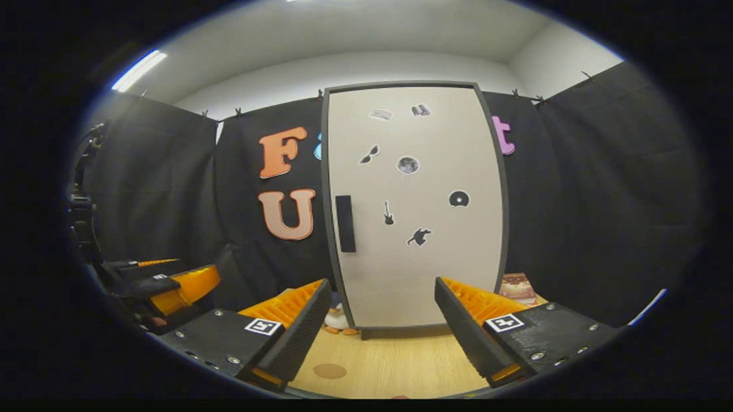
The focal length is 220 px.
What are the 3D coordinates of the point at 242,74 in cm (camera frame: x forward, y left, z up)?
(182.4, 162.1, 185.7)

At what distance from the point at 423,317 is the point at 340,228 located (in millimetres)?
345

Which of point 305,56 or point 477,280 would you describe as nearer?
point 477,280

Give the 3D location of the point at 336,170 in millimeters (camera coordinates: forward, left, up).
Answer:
(460, 67, 89)

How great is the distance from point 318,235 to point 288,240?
0.637ft

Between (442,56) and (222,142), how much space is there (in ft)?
7.674

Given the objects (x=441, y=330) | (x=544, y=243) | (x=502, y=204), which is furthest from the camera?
(x=544, y=243)

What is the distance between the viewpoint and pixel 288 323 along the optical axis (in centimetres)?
8.7

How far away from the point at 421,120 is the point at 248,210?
1159mm

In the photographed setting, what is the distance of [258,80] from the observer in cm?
178.8

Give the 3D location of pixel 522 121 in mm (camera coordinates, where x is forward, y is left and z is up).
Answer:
(929, -946, 587)

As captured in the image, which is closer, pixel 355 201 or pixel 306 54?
pixel 355 201

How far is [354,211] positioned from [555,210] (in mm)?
1204

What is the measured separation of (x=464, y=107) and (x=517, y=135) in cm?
84.2

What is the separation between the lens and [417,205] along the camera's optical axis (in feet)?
1.420

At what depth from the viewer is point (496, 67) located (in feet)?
5.193

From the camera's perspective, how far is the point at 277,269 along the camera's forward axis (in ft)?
3.777

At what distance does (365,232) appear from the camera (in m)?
0.452

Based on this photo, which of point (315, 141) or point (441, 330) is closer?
point (441, 330)

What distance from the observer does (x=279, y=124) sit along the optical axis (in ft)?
3.714

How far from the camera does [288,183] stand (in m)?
1.094

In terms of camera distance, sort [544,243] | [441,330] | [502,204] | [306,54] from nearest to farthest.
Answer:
1. [502,204]
2. [441,330]
3. [544,243]
4. [306,54]

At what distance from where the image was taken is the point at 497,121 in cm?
95.1
